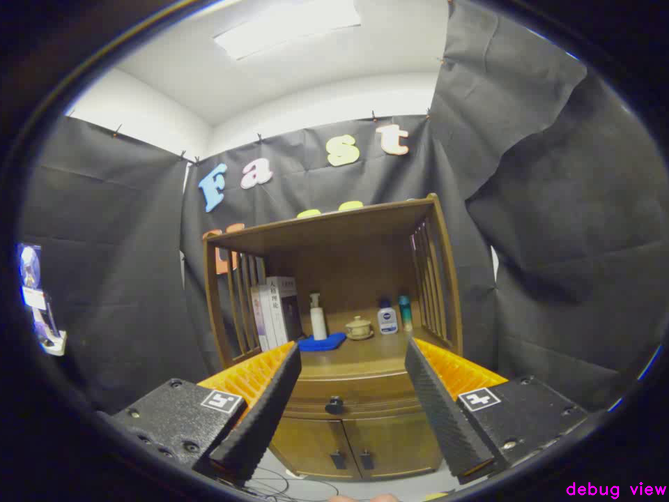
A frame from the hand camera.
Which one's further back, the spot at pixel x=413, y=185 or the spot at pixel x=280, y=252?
The spot at pixel x=413, y=185.

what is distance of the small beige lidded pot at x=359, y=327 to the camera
It's 70.8 cm away.

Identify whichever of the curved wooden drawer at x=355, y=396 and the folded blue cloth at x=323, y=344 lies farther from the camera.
That would be the folded blue cloth.

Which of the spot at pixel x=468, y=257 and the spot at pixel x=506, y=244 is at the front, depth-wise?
The spot at pixel x=506, y=244.

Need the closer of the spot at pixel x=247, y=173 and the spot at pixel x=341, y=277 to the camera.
The spot at pixel x=341, y=277 is nearer.

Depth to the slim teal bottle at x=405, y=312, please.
It's 73.7 cm away.

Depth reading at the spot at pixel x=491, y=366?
84.1 cm or so.

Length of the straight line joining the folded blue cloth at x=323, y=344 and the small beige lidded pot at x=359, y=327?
It's about 14.0 cm.

